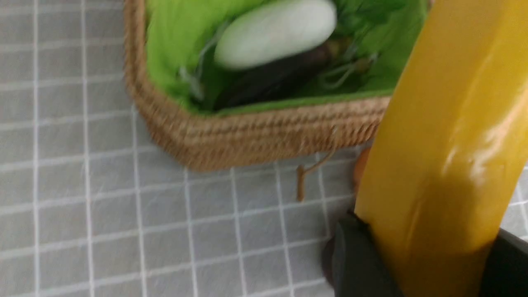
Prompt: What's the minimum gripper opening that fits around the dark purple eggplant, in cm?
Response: 3.8

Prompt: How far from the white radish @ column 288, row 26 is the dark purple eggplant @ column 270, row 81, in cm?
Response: 5.9

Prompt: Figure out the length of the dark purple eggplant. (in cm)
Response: 13.9

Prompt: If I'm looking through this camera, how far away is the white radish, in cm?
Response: 37.4

